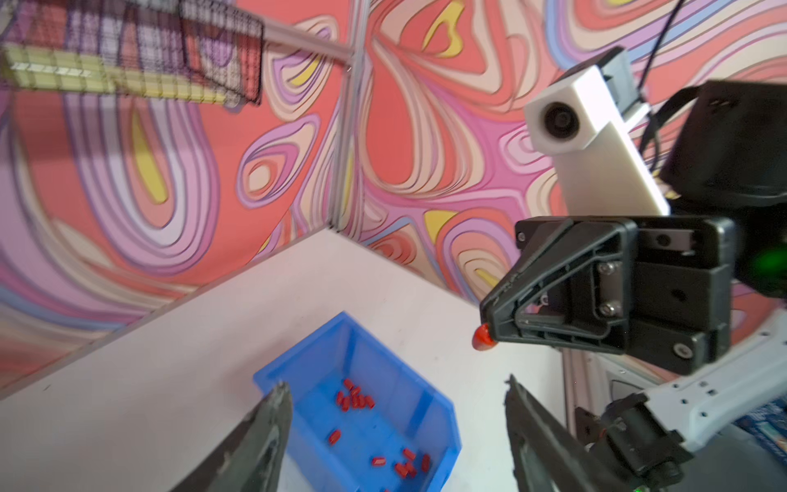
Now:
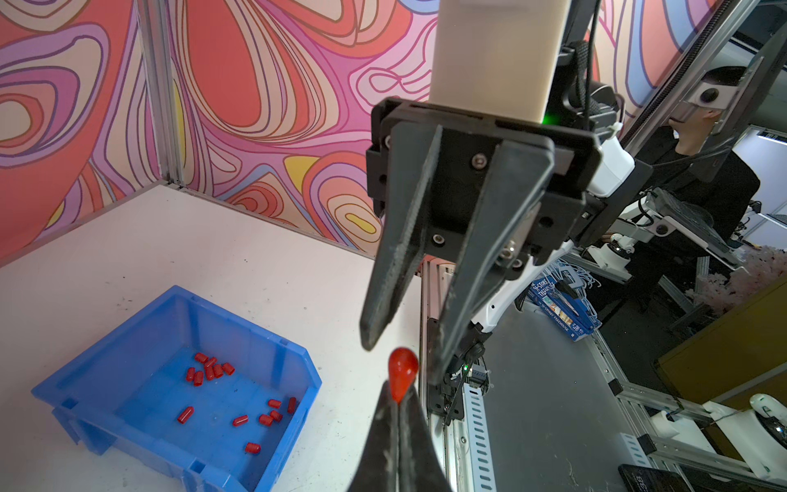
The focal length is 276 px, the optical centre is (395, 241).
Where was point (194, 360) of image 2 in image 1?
[343, 385]
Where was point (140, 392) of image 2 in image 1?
[303, 401]
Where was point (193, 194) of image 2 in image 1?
[345, 238]
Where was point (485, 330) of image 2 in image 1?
[686, 445]
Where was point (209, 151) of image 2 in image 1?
[364, 203]
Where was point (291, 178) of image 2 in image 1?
[428, 230]
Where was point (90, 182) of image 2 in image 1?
[287, 222]
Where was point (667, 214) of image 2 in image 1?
out of view
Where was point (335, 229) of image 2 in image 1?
[461, 282]
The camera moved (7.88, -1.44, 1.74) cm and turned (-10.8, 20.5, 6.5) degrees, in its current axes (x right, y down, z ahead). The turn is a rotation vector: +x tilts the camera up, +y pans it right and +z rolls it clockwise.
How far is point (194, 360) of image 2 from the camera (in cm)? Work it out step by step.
Match in image 1: (343, 385)
Lens distortion: small, but non-square pixels can throw off triangulation
Depth by eye ≈ 42.3 cm
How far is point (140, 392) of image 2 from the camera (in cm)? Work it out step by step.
Match in image 1: (303, 401)
Lens distortion: small, but non-square pixels can throw off triangulation
Depth by eye ≈ 37.4 cm
